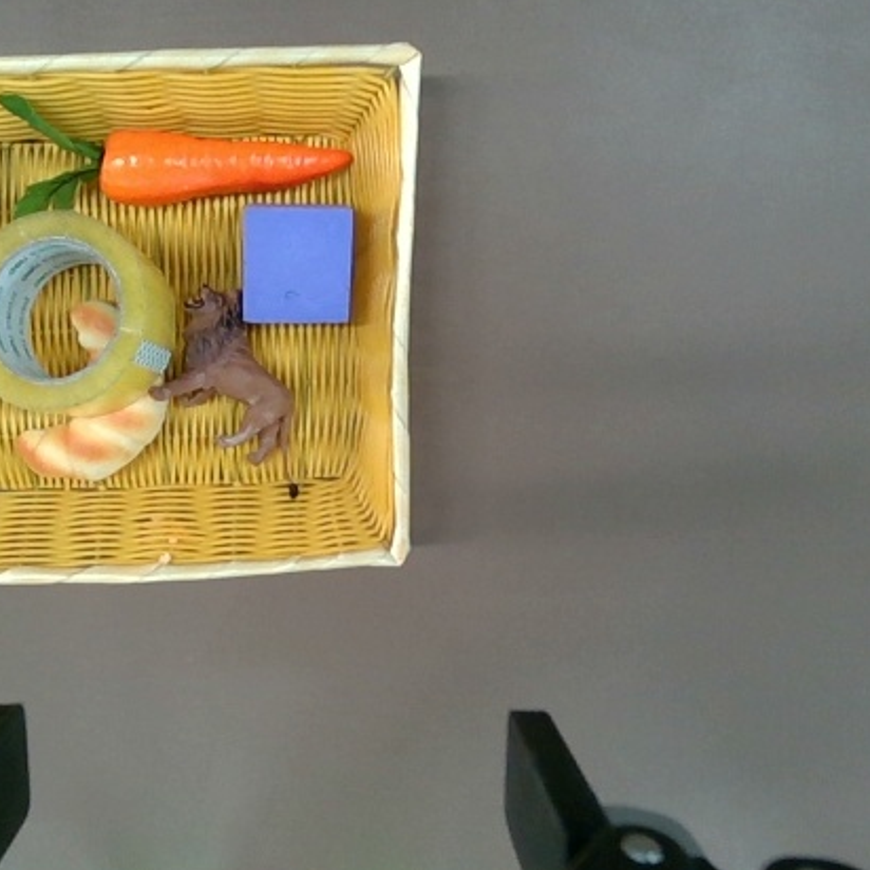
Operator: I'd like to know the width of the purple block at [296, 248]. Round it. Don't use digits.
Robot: six centimetres
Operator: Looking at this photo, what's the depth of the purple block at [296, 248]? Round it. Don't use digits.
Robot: forty-five centimetres
